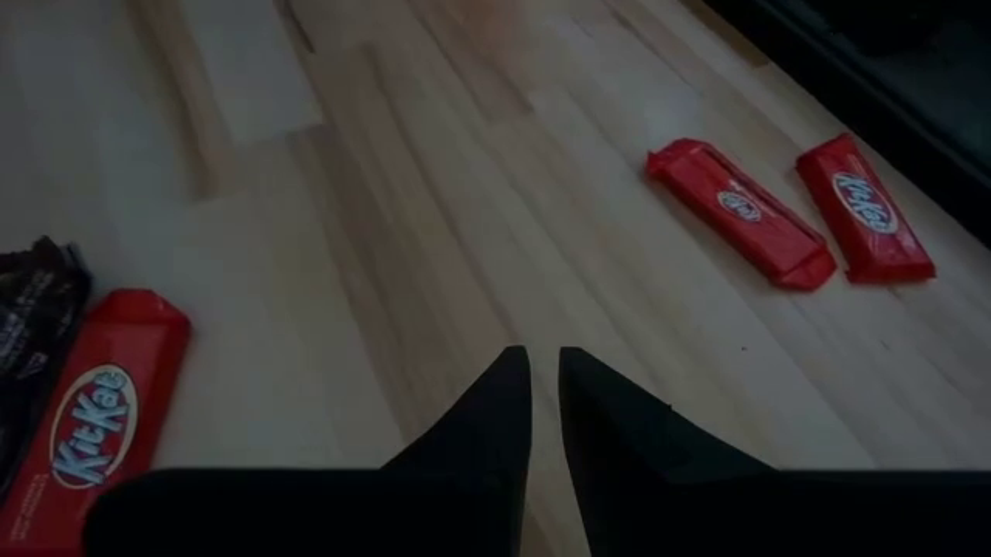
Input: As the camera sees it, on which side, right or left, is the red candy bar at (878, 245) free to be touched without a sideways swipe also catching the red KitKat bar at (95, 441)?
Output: right
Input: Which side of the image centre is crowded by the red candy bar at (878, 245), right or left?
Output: right
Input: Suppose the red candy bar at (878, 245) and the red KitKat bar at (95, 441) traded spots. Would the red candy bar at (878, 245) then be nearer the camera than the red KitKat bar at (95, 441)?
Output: yes
